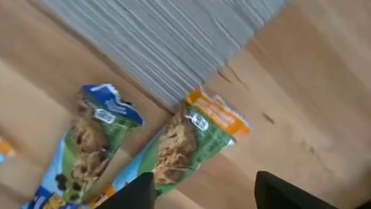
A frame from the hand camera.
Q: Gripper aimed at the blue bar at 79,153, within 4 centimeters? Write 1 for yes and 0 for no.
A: 0
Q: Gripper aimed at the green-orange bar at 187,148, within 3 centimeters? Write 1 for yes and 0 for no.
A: 1
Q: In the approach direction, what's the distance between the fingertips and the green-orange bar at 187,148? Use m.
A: 0.062 meters.
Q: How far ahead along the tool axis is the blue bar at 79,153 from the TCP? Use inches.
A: 2.4 inches.
